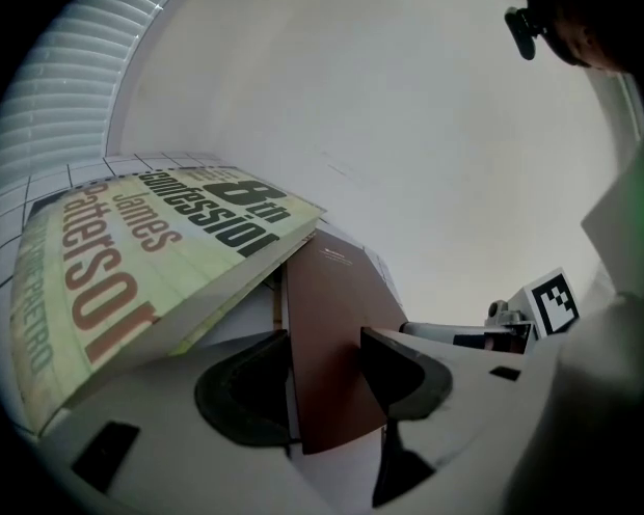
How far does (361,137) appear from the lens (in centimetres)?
31.6

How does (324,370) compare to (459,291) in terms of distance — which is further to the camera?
(459,291)

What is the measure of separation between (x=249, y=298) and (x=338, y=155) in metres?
0.373

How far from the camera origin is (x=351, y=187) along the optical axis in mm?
372

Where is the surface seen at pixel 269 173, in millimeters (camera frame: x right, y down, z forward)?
(-141, -226, 382)

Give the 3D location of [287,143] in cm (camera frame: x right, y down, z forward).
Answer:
(-8.9, -29.1, 34.3)

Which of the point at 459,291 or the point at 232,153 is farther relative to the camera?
the point at 459,291

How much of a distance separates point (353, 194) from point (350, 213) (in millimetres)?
49

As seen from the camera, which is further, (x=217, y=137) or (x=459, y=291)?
(x=459, y=291)

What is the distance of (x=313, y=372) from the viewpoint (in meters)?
0.079

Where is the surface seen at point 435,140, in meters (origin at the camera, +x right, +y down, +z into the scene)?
(0.282, -0.290, 0.283)

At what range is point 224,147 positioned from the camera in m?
0.358

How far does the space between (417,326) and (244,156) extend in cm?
51.8

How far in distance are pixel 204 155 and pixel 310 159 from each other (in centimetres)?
29.6

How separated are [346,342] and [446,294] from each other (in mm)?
550

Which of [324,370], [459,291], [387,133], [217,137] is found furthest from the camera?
[459,291]

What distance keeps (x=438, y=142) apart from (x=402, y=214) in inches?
8.37

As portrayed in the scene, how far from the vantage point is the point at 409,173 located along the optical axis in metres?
0.334

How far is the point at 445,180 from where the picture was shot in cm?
32.0

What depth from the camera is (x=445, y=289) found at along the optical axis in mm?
449

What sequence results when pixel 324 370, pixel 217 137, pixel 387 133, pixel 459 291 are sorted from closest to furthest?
pixel 324 370
pixel 387 133
pixel 217 137
pixel 459 291

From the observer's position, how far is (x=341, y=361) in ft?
0.300

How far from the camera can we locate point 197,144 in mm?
306
